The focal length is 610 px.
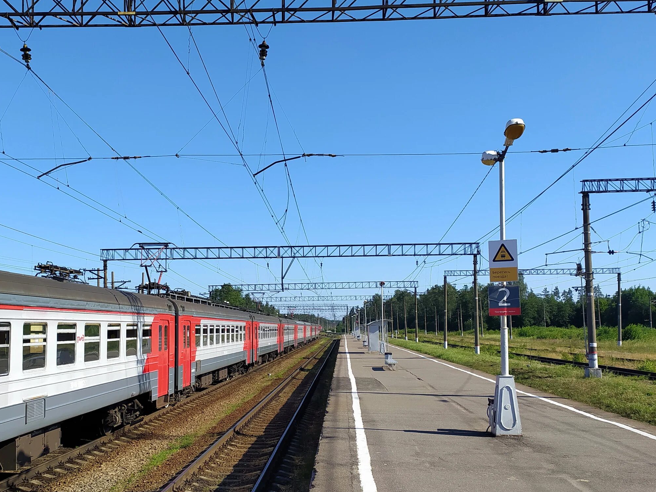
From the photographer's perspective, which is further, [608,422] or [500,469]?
[608,422]

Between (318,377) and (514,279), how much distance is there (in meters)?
17.6

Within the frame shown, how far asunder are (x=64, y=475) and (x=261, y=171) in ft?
40.5

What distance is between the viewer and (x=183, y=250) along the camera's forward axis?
1468 inches

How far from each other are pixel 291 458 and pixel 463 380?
41.0 ft

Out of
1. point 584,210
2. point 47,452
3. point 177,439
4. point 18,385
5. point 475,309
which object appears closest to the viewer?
point 18,385

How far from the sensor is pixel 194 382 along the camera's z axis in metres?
18.5

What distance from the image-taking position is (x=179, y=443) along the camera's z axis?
11.9m

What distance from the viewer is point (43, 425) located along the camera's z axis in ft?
28.1

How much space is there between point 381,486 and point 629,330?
67.3 metres

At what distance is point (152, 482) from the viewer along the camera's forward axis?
28.9 ft

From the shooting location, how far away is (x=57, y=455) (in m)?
10.2

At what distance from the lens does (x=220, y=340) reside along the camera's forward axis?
22.9 metres

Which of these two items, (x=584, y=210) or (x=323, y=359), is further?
(x=323, y=359)

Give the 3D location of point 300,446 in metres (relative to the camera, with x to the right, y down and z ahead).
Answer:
(-0.56, 4.06, 12.16)

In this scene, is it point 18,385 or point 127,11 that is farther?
point 127,11

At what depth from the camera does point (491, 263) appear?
1143cm

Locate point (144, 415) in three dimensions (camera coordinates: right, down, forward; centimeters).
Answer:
(-467, 431, 1495)

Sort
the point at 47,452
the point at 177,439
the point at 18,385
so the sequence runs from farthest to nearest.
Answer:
1. the point at 177,439
2. the point at 47,452
3. the point at 18,385

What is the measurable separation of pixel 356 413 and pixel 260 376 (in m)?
15.7

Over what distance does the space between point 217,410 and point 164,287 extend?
4.12m

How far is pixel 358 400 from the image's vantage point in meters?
16.2

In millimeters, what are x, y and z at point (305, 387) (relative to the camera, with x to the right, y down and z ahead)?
(-910, 5585, 23820)
